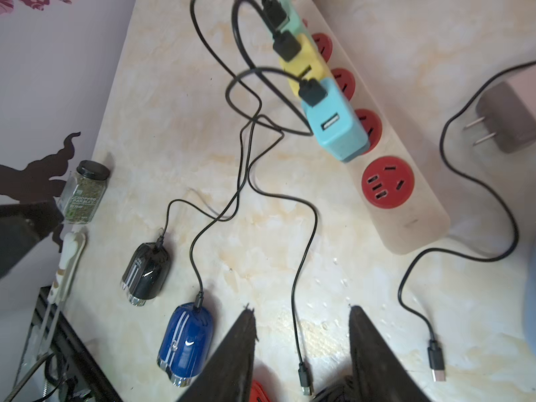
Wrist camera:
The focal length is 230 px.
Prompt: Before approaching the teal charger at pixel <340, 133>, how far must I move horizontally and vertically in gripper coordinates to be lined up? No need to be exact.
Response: Right: 2 cm, up: 6 cm.

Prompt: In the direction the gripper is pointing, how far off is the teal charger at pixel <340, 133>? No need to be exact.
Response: 8 cm.

